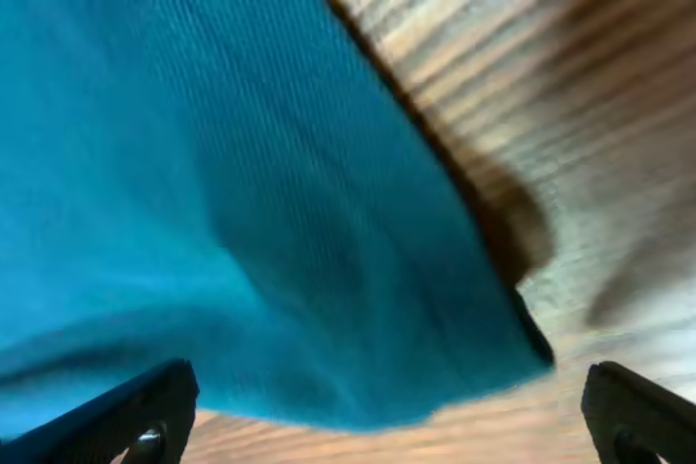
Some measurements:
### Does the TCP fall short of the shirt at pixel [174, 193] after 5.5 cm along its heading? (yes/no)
no

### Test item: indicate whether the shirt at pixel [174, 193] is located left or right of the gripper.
left

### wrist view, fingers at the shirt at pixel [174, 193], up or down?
up

